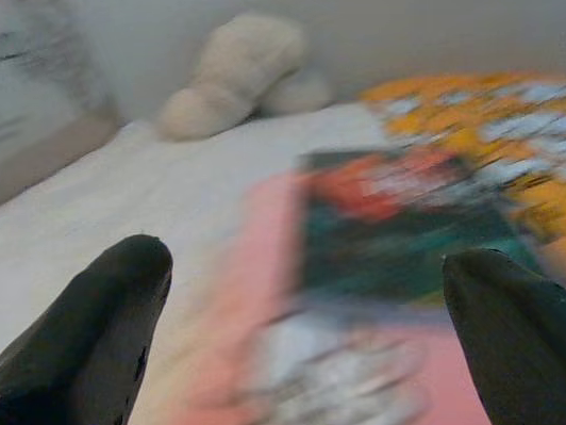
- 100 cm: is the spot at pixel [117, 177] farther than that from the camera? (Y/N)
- N
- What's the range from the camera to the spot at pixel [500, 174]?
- ~58.2 cm
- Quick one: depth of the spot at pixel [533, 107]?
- ~85.6 cm
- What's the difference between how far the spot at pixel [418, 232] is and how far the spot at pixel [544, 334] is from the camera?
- ~19.5 cm
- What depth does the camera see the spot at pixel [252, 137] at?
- ~95.8 cm
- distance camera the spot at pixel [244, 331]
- ~20.8 cm
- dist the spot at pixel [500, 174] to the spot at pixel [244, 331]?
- ~49.6 cm
